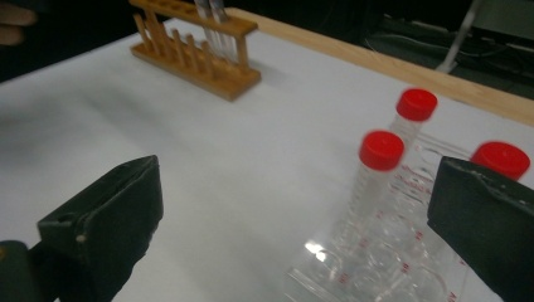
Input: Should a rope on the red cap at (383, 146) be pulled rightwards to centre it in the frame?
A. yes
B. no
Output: B
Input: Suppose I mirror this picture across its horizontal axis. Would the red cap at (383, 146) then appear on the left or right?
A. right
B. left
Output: A
